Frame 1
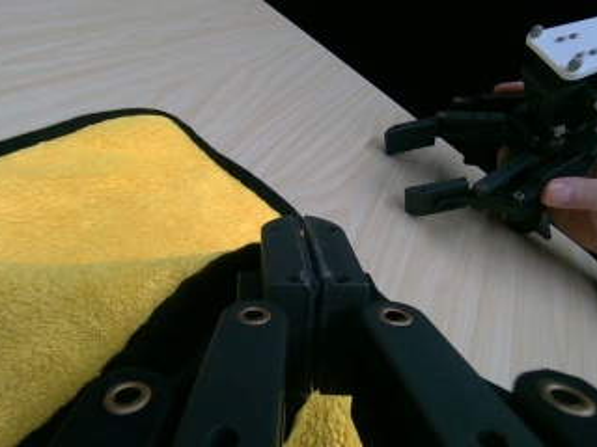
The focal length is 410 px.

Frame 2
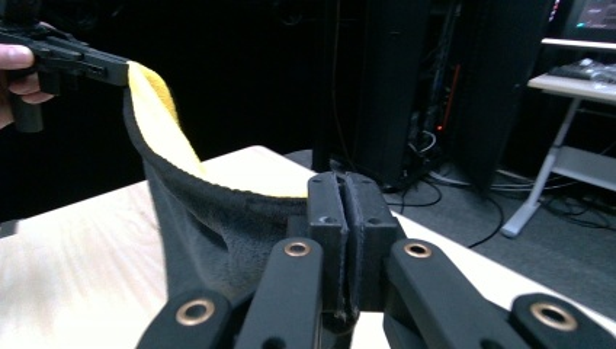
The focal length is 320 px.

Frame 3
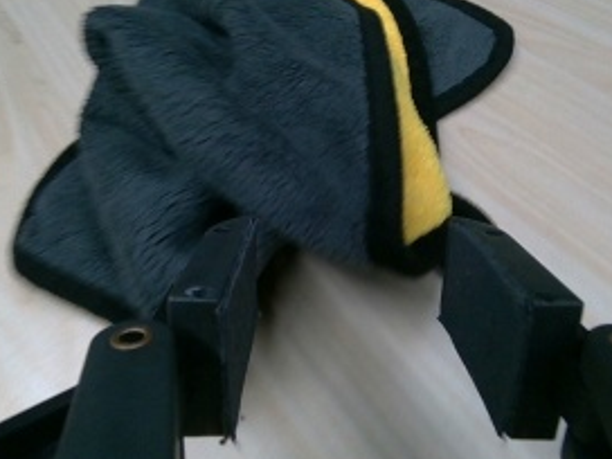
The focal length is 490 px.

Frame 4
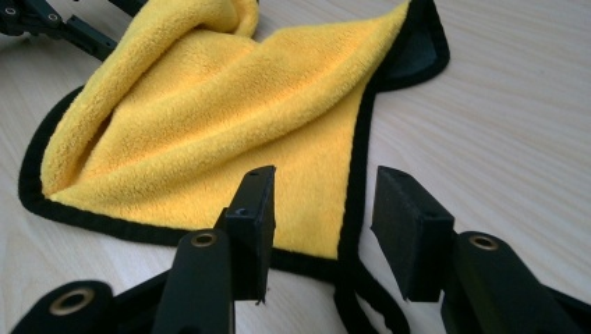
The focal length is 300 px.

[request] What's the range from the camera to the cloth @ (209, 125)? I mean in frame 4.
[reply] 19 cm
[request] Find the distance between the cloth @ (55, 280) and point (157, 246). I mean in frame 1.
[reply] 5 cm
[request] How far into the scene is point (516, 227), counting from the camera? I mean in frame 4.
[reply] 15 cm
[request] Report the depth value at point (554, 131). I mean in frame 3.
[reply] 21 cm
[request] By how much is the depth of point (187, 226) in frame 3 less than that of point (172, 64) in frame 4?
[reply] 5 cm
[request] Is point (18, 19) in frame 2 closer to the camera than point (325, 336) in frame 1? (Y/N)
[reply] N
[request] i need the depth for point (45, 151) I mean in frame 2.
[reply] 100 cm
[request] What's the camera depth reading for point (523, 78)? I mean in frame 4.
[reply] 21 cm
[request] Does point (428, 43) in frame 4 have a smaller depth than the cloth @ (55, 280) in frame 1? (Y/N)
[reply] N
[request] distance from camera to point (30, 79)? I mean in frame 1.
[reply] 20 cm
